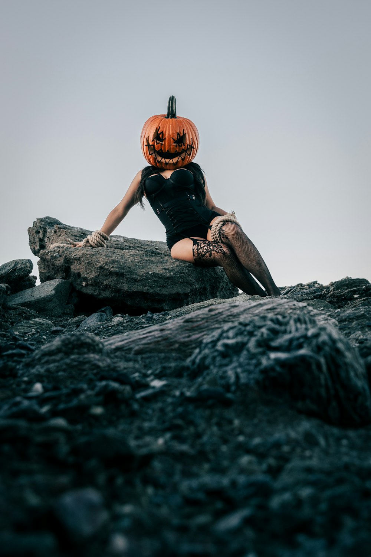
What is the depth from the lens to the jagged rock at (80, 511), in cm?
98.1
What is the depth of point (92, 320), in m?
5.152
